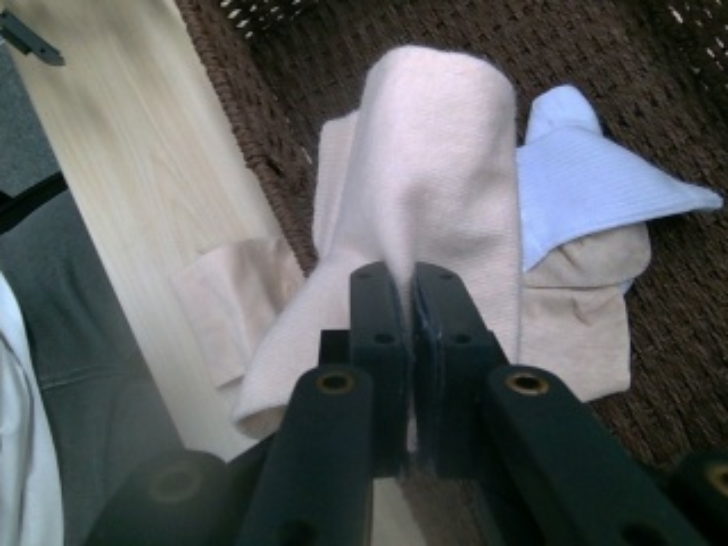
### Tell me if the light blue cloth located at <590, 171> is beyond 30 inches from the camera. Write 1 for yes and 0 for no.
0

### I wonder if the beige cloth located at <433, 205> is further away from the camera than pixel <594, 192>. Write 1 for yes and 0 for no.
0

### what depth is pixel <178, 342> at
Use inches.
13.6 inches

